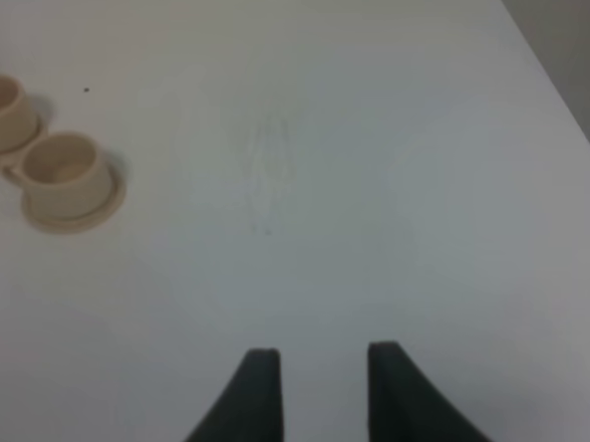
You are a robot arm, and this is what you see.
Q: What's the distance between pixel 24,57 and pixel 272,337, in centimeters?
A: about 35 centimeters
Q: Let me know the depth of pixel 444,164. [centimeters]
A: about 45 centimeters
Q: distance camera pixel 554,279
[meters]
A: about 0.39 meters
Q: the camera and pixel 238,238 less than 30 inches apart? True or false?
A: true
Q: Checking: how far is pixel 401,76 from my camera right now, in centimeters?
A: about 52 centimeters
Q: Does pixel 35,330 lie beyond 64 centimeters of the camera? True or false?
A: false
